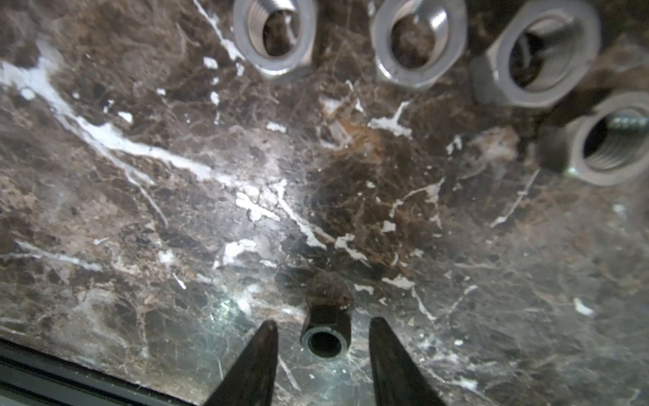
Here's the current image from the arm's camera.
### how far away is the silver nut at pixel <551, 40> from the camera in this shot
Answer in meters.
Around 0.061 metres

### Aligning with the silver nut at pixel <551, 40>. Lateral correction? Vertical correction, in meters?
Right: 0.062 metres; up: 0.096 metres

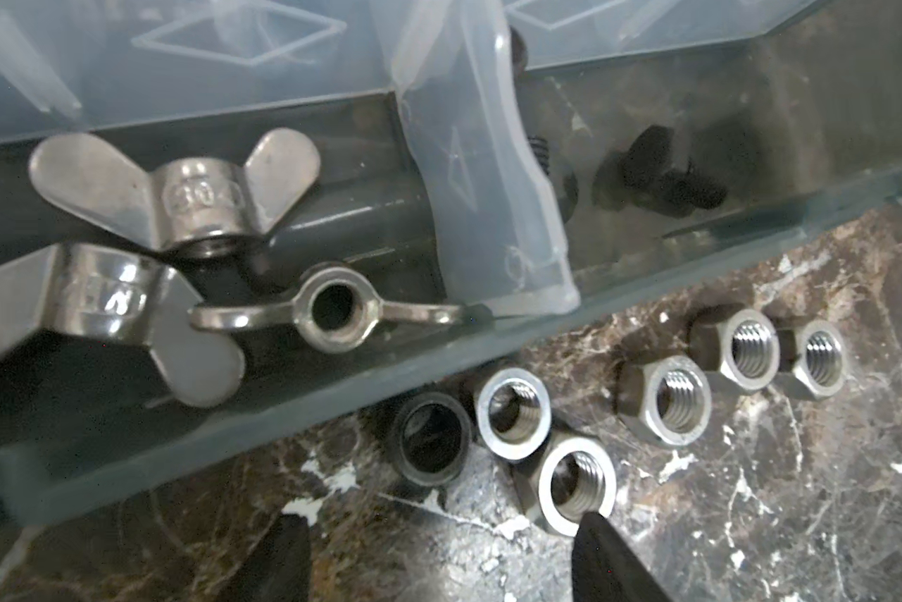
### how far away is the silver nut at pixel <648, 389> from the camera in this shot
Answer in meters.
Around 0.132 metres

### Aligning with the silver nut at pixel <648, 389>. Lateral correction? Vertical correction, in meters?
Right: 0.059 metres; up: 0.001 metres

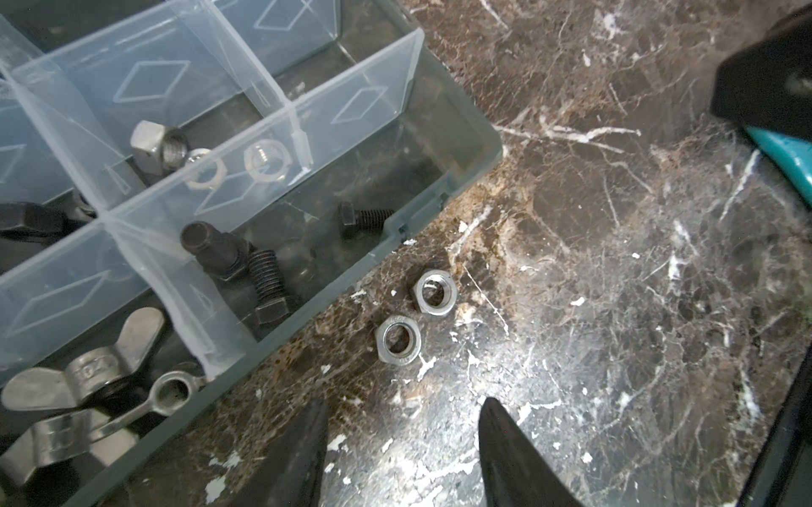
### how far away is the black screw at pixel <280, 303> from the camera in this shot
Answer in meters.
Around 0.128 metres

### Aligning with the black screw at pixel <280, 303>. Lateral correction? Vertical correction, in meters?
Left: 0.054 metres; up: 0.011 metres

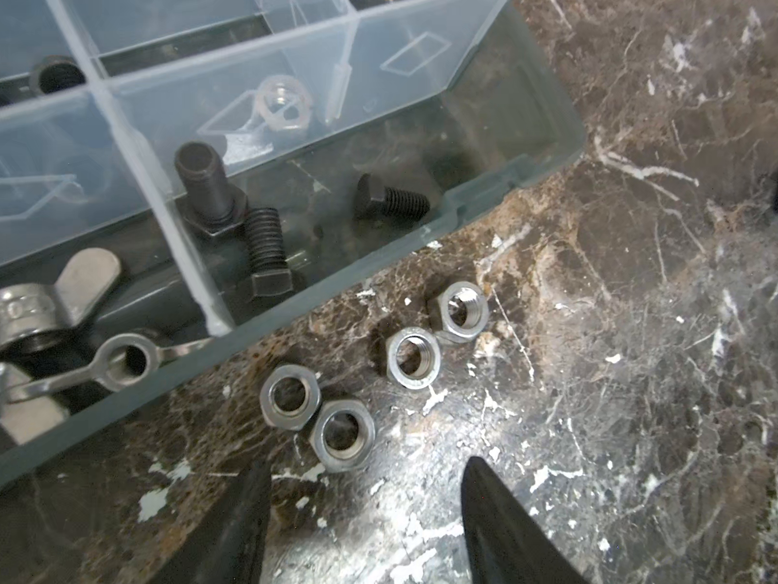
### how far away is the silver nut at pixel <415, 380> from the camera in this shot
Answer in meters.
Around 0.132 metres

